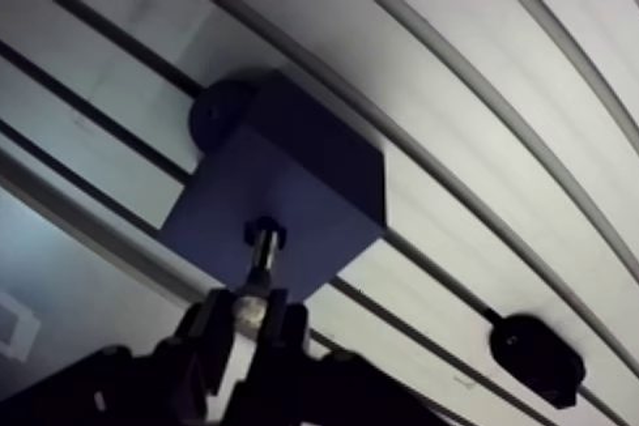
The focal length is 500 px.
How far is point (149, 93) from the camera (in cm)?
24.7
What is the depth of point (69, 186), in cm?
28.7
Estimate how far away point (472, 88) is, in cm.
24.1
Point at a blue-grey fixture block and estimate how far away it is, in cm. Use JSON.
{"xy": [294, 169], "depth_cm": 19.4}
